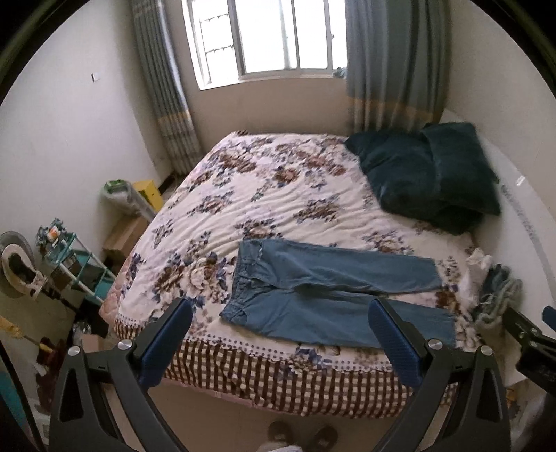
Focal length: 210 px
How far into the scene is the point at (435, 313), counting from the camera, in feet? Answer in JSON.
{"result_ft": 2.4}

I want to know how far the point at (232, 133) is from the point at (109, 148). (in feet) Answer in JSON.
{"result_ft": 4.3}

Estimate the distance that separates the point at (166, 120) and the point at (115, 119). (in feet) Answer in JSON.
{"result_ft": 2.0}

